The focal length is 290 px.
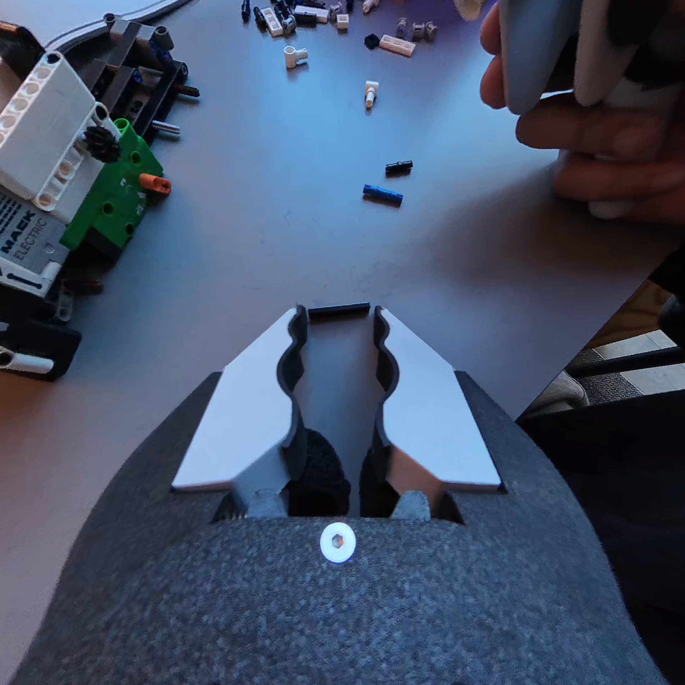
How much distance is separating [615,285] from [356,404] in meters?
0.161

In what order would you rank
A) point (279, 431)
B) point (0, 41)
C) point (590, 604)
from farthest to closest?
point (0, 41), point (279, 431), point (590, 604)

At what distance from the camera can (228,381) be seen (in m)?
0.090

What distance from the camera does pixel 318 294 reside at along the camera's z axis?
0.514 feet

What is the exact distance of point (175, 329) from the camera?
0.150 m

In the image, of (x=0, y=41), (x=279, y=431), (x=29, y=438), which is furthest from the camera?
(x=29, y=438)

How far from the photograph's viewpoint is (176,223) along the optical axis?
165 millimetres

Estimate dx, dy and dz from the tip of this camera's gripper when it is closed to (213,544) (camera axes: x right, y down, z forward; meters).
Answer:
(-0.022, 0.049, -0.103)

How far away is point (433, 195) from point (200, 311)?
15.1cm

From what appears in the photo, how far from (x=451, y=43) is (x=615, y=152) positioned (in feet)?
0.525

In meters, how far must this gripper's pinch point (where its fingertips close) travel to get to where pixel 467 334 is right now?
0.067

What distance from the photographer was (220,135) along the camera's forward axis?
0.598 feet

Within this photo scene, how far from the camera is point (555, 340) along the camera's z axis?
153mm

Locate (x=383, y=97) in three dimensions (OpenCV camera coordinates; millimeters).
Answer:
(28, -165, 194)

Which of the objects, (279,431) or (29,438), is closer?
(279,431)

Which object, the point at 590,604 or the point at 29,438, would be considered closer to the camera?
the point at 590,604

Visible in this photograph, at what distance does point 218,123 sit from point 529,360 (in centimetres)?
23.4

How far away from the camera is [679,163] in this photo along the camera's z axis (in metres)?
0.126

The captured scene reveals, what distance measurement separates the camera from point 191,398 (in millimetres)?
84

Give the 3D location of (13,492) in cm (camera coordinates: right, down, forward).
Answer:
(-14.7, 6.7, 12.8)

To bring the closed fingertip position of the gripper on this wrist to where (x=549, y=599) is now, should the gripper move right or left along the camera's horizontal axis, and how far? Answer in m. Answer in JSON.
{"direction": "right", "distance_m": 0.031}

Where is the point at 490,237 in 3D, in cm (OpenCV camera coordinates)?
(8.6, -6.1, 16.8)

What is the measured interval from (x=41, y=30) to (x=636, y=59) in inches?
12.79

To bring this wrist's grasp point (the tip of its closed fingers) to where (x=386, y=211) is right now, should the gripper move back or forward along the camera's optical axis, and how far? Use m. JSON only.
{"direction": "forward", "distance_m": 0.018}

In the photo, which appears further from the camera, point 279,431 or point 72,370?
point 72,370

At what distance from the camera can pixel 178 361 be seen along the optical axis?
146mm

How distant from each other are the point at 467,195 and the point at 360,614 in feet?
0.655
